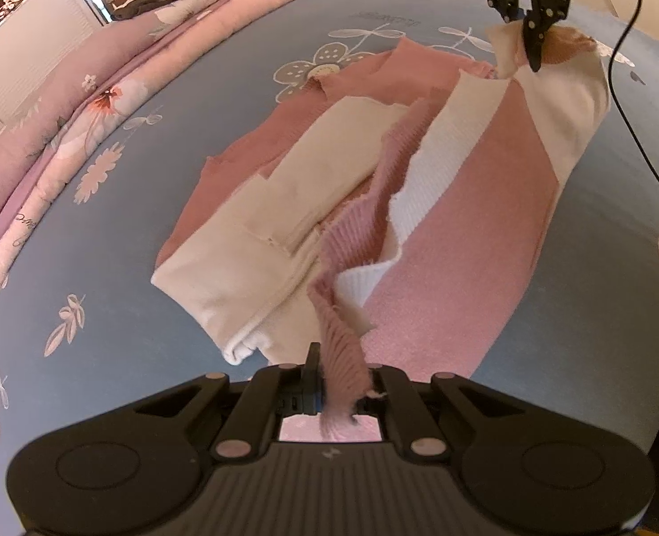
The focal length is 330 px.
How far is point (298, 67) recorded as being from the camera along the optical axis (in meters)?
0.496

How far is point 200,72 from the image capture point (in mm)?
596

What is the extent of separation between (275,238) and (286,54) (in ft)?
1.414

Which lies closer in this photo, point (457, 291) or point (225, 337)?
point (457, 291)

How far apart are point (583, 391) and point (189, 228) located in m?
0.437

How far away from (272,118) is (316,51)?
20.8cm

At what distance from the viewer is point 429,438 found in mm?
61

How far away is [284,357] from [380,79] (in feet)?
1.218

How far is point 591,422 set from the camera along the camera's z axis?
0.193m

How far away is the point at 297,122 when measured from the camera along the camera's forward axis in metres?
0.405

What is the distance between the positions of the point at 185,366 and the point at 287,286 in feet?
0.453

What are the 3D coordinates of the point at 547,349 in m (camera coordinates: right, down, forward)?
(0.185, 0.068, 0.233)

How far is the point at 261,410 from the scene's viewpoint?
73 mm

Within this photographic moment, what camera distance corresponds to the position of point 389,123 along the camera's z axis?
1.155ft

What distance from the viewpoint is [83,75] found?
46.8 centimetres

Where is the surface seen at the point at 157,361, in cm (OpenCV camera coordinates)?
(-18.7, 10.1, 31.8)

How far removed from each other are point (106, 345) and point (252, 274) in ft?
0.762

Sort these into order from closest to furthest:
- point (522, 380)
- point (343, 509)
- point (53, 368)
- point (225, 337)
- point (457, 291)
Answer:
point (343, 509), point (457, 291), point (522, 380), point (225, 337), point (53, 368)

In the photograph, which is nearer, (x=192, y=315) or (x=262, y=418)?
(x=262, y=418)

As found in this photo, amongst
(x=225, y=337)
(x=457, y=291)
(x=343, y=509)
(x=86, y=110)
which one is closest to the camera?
(x=343, y=509)

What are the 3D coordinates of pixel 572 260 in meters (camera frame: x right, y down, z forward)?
(0.231, -0.008, 0.256)

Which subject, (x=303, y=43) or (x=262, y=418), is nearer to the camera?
(x=262, y=418)

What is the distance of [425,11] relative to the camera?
20.14 inches
